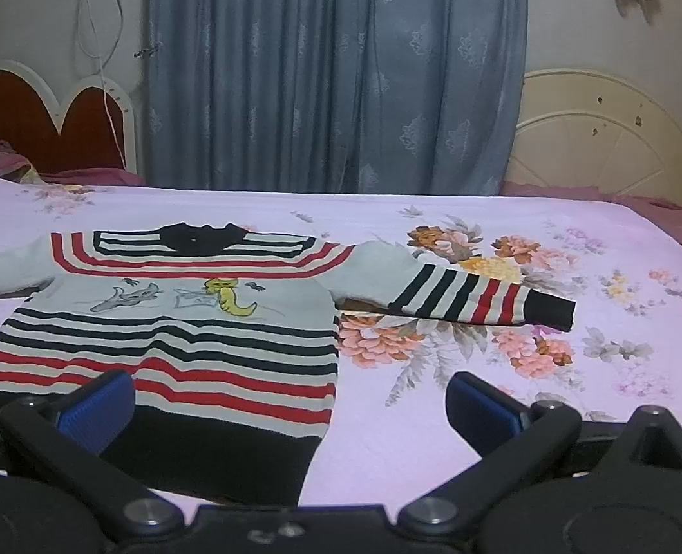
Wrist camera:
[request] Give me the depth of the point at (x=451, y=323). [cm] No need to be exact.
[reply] Estimated at 64 centimeters.
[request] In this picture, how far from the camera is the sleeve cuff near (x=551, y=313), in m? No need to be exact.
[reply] About 0.67 meters from the camera.
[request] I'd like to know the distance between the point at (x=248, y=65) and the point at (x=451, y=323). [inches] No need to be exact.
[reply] Roughly 70 inches.
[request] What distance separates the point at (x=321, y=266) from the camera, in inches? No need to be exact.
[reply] About 30 inches.
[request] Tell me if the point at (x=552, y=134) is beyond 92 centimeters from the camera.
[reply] yes
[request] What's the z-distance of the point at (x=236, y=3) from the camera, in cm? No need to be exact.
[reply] It's about 186 centimeters away.
